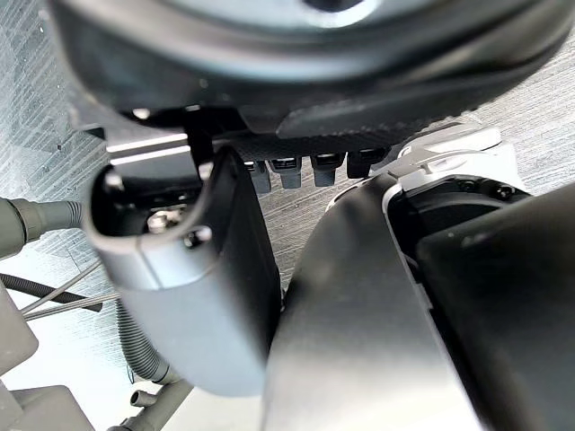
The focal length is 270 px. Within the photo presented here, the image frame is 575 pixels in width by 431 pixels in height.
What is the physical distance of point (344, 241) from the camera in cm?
8.6

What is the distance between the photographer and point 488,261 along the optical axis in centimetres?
6.1

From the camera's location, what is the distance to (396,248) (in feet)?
0.24

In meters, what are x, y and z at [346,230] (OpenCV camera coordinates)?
(0.018, 0.004, 0.090)

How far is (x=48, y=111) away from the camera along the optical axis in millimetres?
943

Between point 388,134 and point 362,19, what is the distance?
5.5 centimetres

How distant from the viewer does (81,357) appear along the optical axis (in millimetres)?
1131

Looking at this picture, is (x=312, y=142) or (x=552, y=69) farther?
(x=552, y=69)

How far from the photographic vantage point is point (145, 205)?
6.1 centimetres

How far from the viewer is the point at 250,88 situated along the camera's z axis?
0.04 metres

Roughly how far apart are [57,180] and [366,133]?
1.31 metres

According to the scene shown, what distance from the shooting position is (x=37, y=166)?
103.4 centimetres

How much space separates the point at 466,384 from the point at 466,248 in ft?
0.09

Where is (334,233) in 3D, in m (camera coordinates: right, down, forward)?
(0.014, 0.005, 0.093)

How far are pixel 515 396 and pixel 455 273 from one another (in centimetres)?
2.4

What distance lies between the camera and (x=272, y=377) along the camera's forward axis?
0.212ft

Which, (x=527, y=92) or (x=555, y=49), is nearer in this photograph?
(x=555, y=49)

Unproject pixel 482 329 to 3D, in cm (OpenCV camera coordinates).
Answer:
(3.6, 2.1, 5.2)

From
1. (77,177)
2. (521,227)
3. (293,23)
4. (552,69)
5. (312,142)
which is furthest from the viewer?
(77,177)

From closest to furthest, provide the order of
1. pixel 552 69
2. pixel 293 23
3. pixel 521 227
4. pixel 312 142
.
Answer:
pixel 293 23, pixel 521 227, pixel 312 142, pixel 552 69

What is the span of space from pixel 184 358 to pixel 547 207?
0.09m

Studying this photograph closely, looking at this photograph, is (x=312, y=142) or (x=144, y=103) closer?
(x=144, y=103)

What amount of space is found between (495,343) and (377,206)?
54 millimetres
